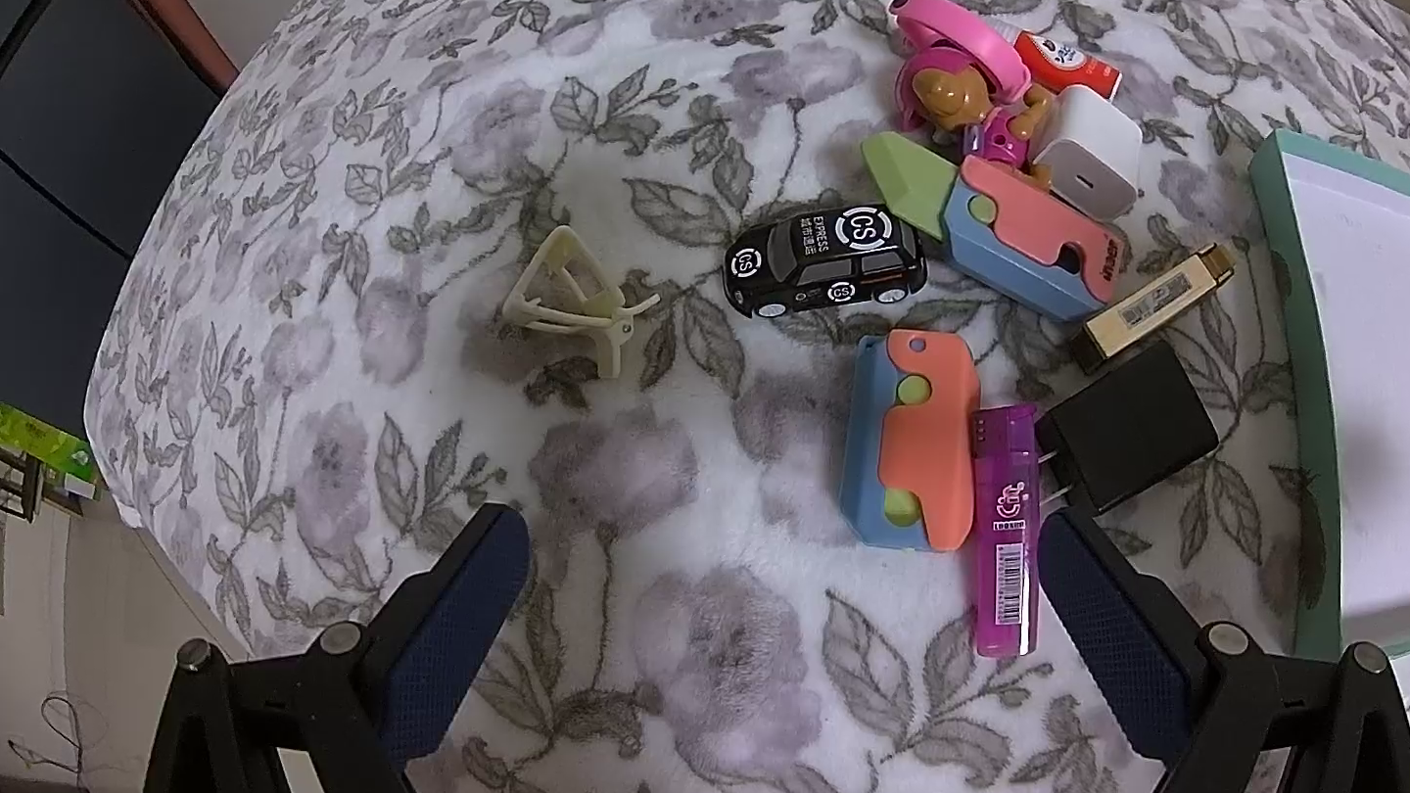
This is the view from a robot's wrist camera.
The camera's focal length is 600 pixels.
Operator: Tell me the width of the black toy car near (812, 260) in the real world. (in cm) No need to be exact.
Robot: I'd put it at 3 cm.
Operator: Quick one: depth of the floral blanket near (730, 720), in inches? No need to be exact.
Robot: Looks like 7 in.
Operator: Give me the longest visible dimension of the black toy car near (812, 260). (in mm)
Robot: Maybe 70 mm.
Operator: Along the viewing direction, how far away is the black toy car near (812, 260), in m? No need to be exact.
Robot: Roughly 0.20 m from the viewpoint.
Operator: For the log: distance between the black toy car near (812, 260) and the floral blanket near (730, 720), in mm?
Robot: That's roughly 157 mm.
